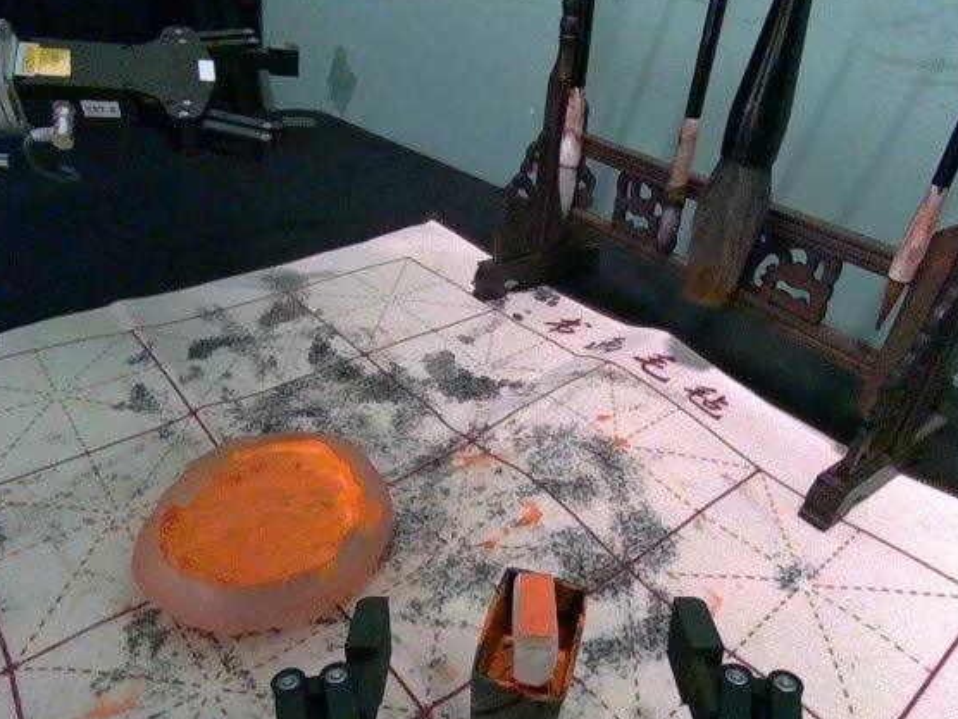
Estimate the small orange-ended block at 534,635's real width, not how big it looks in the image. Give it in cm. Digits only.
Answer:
1.1
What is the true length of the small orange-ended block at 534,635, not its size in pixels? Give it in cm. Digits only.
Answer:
2.9
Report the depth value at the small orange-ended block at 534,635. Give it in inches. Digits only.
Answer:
6.3
